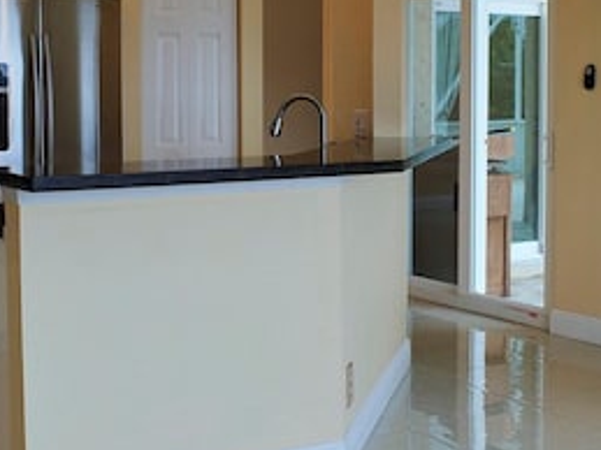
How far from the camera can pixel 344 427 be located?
13.0 ft

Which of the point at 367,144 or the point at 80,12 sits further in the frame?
the point at 80,12

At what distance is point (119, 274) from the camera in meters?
3.44

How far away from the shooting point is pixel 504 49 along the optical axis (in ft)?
21.0

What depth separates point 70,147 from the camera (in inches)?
233

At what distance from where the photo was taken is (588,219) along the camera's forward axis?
587 cm

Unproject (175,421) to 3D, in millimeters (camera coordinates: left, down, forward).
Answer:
(388, 607, 3603)

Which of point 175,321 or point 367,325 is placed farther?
point 367,325

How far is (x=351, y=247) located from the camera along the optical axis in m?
4.10

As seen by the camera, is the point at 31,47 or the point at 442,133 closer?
the point at 31,47

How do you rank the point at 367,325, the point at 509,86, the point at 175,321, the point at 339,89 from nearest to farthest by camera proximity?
the point at 175,321
the point at 367,325
the point at 339,89
the point at 509,86

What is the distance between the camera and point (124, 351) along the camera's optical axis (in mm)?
3489

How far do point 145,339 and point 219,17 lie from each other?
3.32 meters

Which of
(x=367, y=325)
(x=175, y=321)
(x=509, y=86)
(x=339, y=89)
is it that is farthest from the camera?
(x=509, y=86)

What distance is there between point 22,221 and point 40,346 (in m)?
0.37

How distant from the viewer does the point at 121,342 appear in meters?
3.48

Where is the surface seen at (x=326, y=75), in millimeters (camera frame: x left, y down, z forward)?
(-178, -1037, 7804)

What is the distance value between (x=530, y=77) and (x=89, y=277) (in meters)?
3.60

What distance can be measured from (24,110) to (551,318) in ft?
9.77

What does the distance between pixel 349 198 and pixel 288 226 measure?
43cm

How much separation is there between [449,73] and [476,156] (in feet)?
1.91

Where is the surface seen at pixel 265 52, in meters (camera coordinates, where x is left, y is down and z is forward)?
(0.27, -1.34, 8.75)

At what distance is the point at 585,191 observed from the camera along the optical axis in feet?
19.3
